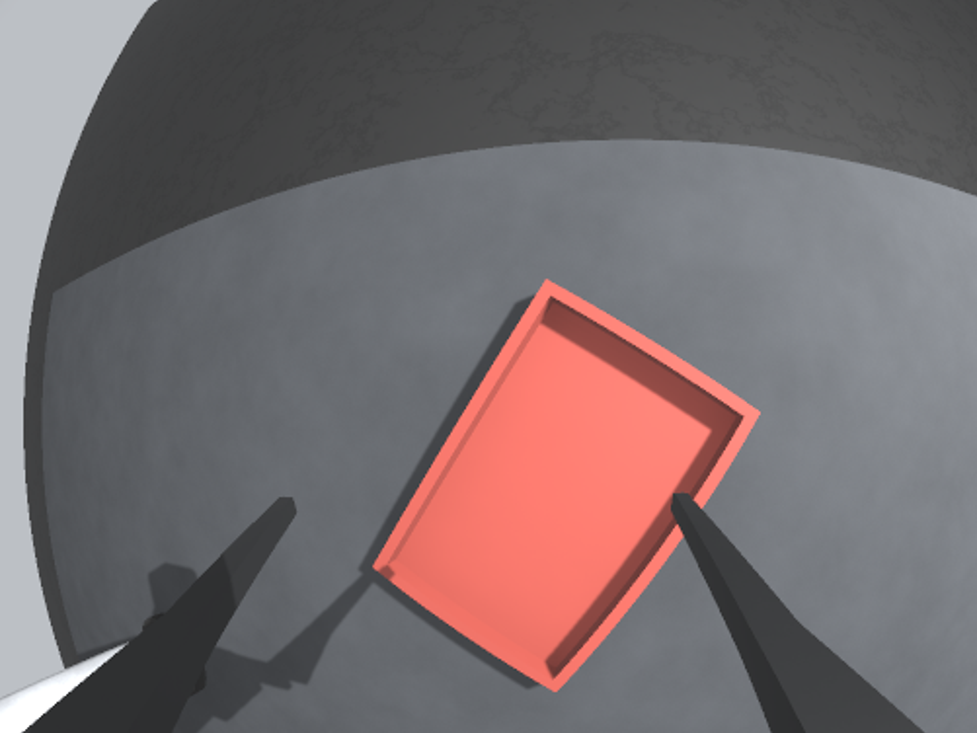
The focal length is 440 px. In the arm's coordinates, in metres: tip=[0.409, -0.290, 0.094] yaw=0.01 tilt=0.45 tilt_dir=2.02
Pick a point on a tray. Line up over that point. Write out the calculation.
Tray: at (562, 486)
Going straight down, the gripper lands at: (546, 458)
Offset right in the picture: about 0.009 m
Offset up in the picture: about -0.015 m
Picture right, in the arm's axes = (cos(yaw), sin(yaw)) = (cos(0.01), sin(0.01)) = (1.000, 0.010)
Picture up, in the arm's axes = (-sin(yaw), cos(yaw)) = (-0.010, 1.000)
Move = offset right * picture right + offset up * picture up = 0.009 * (1.000, 0.010) + (-0.015) * (-0.010, 1.000) = (0.009, -0.015) m
New position = tip + move = (0.409, -0.290) + (0.009, -0.015) = (0.418, -0.305) m
Distance to move = sqrt(0.009^2 + (-0.015)^2) = 0.017 m
Lined up before the move (within 0.02 m)? 0.017 < 0.02, so yes
